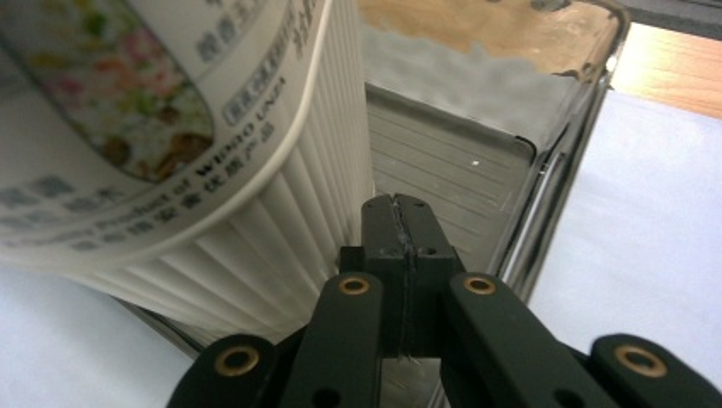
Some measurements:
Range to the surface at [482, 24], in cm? 15 centimeters or so.
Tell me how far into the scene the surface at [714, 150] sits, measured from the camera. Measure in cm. Roughly 18 centimeters.
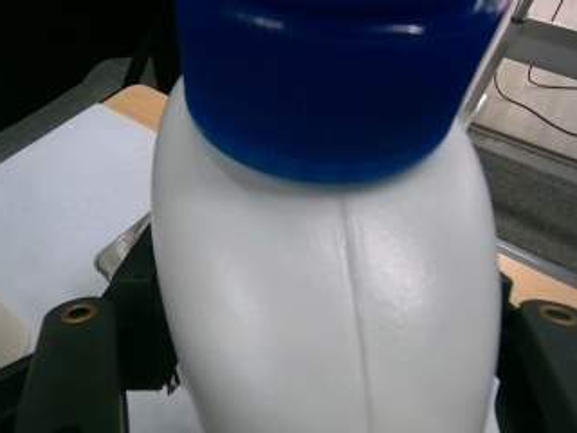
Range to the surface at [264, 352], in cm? 6 centimeters or so.
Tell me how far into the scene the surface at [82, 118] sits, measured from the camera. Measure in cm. Roughly 52 centimeters.
